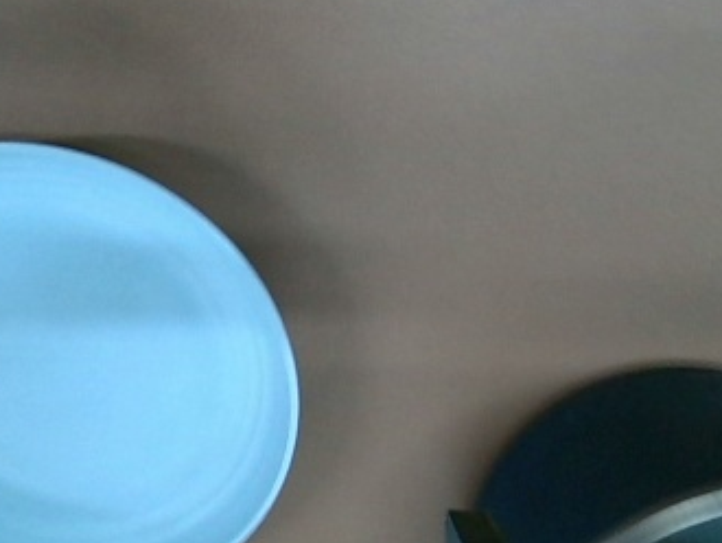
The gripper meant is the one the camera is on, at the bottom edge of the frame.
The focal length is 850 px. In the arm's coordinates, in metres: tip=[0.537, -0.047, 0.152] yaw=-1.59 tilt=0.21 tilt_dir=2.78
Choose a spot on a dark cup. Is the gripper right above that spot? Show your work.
Dark cup: pixel (685, 491)
Spot straight below the gripper: (246, 265)
Error right in the image ≈ 0.137 m
Error up in the image ≈ -0.052 m
Image right, in the arm's axes = (cos(yaw), sin(yaw)) = (cos(-1.59), sin(-1.59)) = (-0.019, -1.000)
Image up, in the arm's axes = (-sin(yaw), cos(yaw)) = (1.000, -0.019)
Move = error right * image right + error up * image up = 0.137 * (-0.019, -1.000) + (-0.052) * (1.000, -0.019) = (-0.055, -0.136) m
Target = tip + move = (0.537, -0.047) + (-0.055, -0.136) = (0.482, -0.183) m
Distance to move = sqrt((-0.055)^2 + (-0.136)^2) = 0.147 m
Lined up (within 0.02 m)? 0.147 >= 0.02, so no
